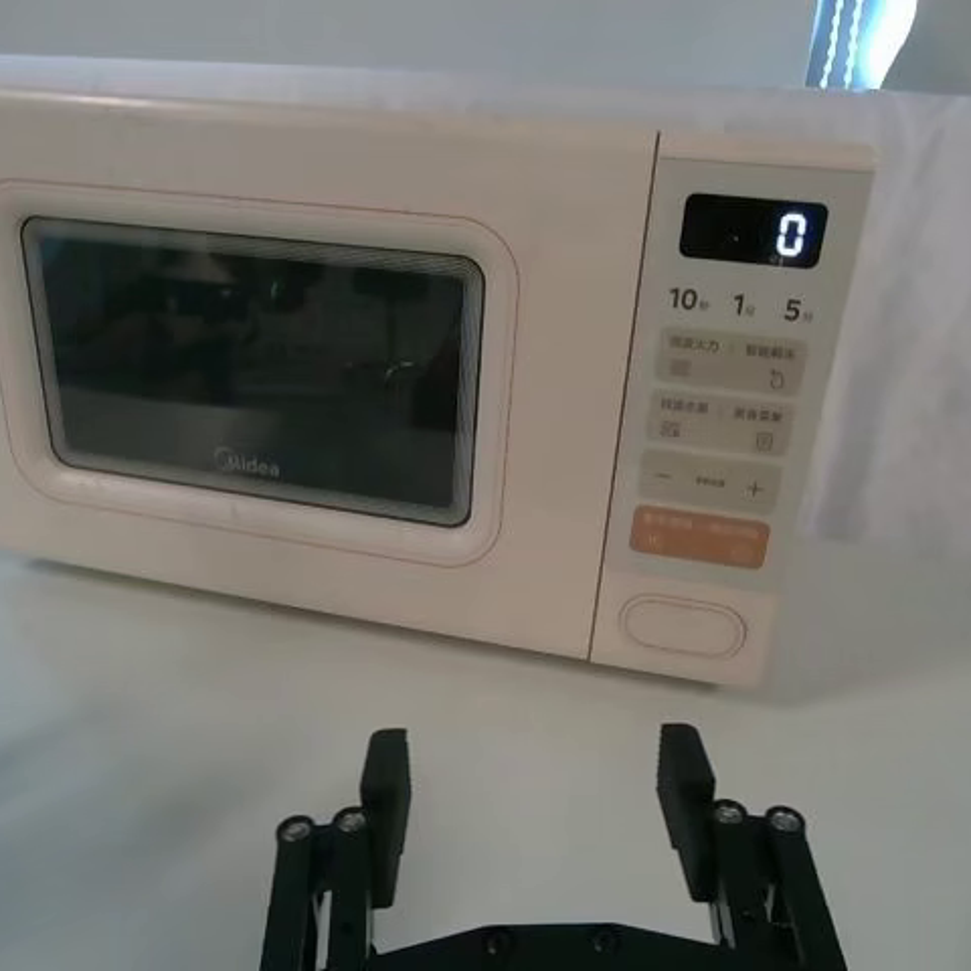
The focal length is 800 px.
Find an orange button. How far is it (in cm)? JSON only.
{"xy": [680, 535], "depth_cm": 35.0}
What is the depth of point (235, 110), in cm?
32.2
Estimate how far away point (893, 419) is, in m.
0.61
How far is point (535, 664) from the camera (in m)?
0.40
